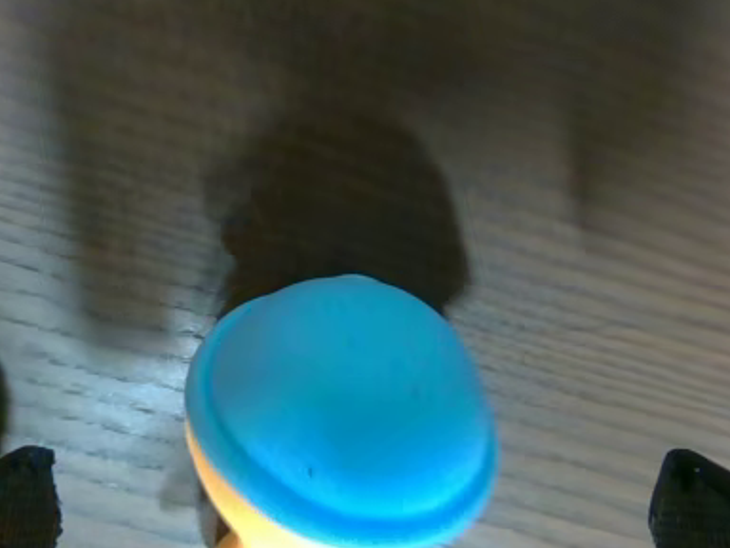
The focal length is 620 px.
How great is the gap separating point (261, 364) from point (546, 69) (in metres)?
0.08

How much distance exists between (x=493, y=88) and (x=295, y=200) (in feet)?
0.15

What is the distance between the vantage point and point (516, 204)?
0.13m

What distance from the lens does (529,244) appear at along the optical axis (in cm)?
13.5

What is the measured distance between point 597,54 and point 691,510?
8.5 cm

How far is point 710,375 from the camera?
151 mm

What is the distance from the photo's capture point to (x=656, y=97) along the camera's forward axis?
12.8cm

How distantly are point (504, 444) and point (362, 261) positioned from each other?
2.33 inches

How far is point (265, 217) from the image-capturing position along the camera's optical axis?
12.7 cm

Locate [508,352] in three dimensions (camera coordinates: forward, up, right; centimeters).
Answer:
(14.4, -1.8, 3.3)

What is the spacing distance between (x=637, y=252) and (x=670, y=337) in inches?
0.95

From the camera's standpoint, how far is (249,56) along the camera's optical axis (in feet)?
0.38

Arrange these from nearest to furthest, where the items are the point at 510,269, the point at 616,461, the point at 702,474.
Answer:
the point at 702,474 < the point at 510,269 < the point at 616,461

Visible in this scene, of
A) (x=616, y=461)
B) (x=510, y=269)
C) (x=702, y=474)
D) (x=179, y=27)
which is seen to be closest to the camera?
(x=702, y=474)

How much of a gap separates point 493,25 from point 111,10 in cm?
7.2

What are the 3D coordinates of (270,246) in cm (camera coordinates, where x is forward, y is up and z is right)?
(12.9, 0.6, -2.0)

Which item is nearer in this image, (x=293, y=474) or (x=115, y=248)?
(x=293, y=474)

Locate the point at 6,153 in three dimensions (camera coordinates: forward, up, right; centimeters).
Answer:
(11.7, 2.4, -7.0)

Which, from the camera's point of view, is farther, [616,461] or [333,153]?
[616,461]

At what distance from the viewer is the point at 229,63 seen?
0.382 feet

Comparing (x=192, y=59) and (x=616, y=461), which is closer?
(x=192, y=59)

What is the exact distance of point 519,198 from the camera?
0.13 meters

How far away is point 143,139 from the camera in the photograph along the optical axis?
0.12 meters
